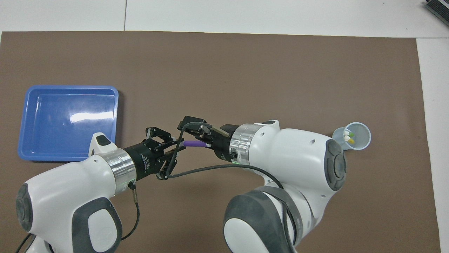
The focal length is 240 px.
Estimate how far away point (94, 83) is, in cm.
89.3
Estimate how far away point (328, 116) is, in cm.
89.4
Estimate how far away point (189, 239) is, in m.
0.822
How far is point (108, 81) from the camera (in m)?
0.895
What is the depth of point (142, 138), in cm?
87.0
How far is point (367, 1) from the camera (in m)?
0.966
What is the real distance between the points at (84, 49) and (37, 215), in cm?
76.3
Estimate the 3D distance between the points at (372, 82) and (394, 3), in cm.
35.3
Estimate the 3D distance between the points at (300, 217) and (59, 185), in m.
0.369
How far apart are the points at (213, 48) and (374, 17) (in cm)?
64.8
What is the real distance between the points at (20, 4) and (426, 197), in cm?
169.3
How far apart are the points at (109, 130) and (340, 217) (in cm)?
87.2
